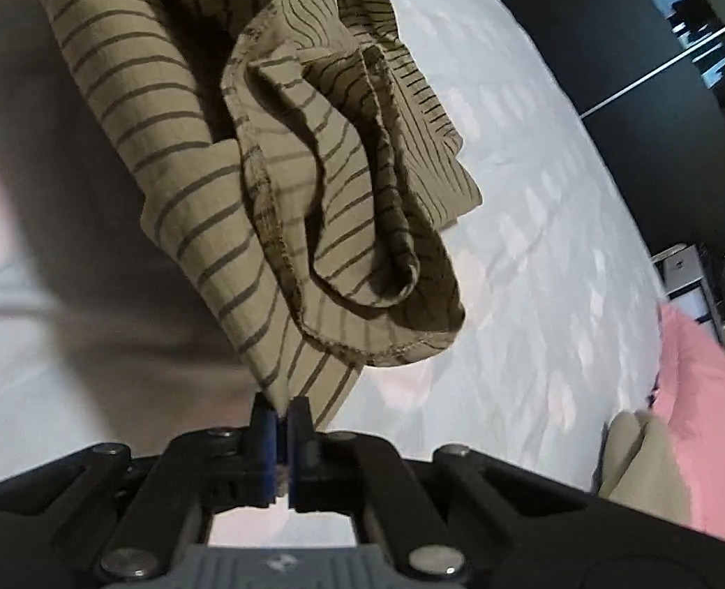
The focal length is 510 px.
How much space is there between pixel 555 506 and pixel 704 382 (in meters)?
1.029

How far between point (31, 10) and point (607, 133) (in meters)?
2.129

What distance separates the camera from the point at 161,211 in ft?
0.443

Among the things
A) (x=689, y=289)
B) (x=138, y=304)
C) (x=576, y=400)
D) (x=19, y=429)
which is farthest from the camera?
(x=689, y=289)

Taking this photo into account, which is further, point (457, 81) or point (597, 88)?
point (597, 88)

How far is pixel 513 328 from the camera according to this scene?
1.660 ft

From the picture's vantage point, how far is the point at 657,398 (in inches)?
32.21

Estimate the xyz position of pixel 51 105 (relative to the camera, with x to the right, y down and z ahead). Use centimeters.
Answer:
(-15.8, -10.0, 22.4)

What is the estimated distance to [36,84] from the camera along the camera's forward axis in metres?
0.221

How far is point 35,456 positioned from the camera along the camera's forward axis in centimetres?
16.7

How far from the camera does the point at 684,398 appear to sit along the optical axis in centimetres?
80.7

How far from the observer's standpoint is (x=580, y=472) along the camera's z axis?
0.519m

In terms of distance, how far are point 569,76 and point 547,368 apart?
1.835m

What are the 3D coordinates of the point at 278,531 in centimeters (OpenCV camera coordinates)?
(-3.8, 11.7, 23.8)

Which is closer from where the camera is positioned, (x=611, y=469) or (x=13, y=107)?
(x=13, y=107)

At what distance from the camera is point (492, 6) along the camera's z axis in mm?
1202

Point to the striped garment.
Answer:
(267, 109)
